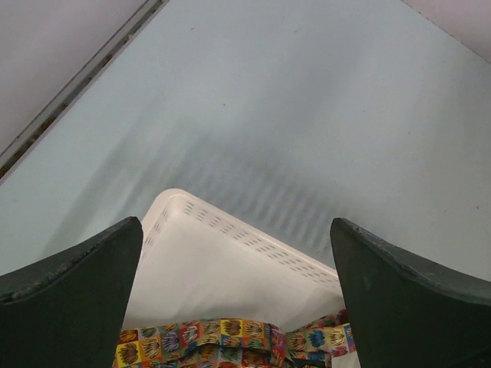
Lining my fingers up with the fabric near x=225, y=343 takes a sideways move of 0.4 inches to the left.
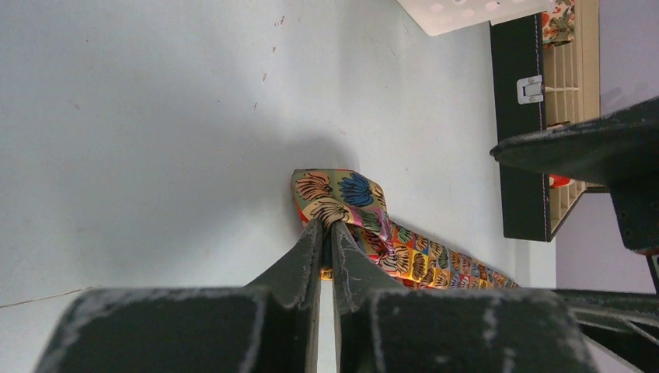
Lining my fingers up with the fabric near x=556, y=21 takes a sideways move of 9.2 inches to the right.
